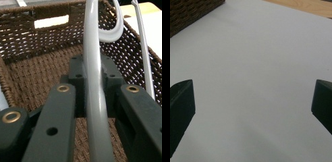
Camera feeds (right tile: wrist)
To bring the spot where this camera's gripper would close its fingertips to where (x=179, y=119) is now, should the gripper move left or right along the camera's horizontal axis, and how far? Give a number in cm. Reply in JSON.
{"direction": "left", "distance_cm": 3.8}

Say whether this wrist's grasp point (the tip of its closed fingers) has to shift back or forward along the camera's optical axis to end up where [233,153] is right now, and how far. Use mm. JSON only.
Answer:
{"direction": "forward", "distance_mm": 70}

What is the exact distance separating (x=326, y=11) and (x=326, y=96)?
0.357 meters

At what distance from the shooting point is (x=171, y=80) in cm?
26.1

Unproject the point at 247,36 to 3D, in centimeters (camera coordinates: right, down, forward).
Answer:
(-0.8, -9.4, 31.2)

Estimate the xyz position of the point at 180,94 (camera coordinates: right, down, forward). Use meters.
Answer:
(-0.039, 0.007, 0.078)

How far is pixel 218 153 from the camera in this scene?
183mm

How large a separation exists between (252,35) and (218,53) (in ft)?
0.269

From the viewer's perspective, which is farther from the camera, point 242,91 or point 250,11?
point 250,11

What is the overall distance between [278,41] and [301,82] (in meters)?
0.103

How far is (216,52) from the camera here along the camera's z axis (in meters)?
0.293

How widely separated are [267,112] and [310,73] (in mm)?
97

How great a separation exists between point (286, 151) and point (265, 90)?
89mm

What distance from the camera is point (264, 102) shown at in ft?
0.724

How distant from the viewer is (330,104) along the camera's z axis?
0.088 m

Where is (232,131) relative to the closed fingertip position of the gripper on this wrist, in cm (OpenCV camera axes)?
(-2.5, 6.3, 8.6)

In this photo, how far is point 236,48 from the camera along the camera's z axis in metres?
0.294

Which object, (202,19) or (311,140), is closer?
(311,140)

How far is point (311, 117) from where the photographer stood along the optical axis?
0.662ft

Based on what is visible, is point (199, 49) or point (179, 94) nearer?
point (179, 94)

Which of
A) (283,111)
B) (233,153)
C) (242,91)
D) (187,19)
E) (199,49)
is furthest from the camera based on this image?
(187,19)

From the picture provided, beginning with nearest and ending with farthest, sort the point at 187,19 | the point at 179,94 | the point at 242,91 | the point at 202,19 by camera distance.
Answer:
the point at 179,94
the point at 242,91
the point at 187,19
the point at 202,19

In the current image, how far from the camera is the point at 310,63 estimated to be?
255mm

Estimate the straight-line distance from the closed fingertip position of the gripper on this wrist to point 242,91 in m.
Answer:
0.123

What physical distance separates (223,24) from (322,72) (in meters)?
0.244

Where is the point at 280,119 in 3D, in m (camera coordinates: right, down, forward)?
(0.040, 0.052, 0.204)

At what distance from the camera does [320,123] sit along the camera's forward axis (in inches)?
7.73
